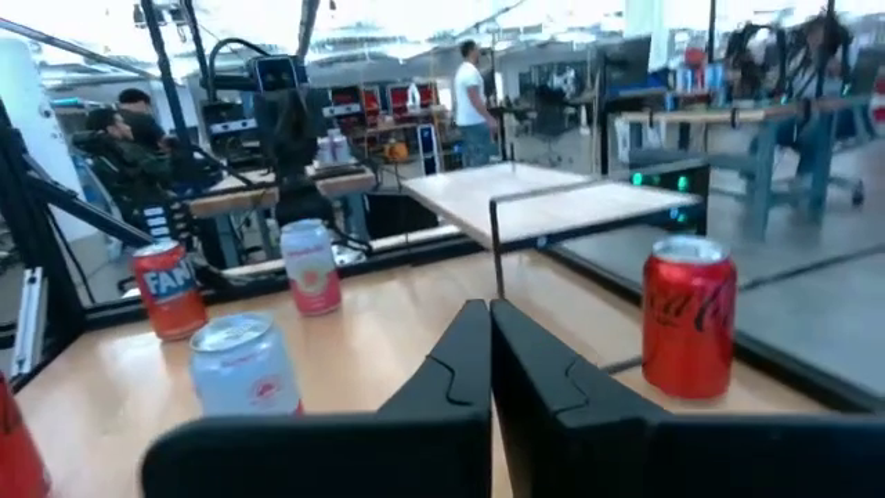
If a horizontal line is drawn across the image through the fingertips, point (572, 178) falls above it.
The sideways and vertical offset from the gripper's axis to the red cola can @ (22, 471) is 31.2 centimeters to the left and 20.7 centimeters down.
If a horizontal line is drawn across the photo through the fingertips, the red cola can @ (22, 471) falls below it.
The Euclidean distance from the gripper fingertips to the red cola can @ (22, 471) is 40.3 centimeters.
